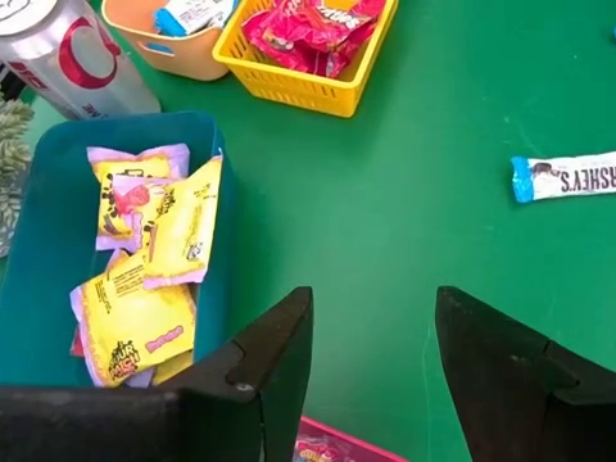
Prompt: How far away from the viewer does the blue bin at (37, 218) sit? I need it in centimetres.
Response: 27.8 cm.

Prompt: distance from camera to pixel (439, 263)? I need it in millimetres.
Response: 283 mm.

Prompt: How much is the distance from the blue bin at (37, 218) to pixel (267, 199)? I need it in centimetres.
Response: 15.4 cm.

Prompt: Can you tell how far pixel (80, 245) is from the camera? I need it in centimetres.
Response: 30.9 cm.

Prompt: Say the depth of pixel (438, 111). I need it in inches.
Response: 12.8 in.

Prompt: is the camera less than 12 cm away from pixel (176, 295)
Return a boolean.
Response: False

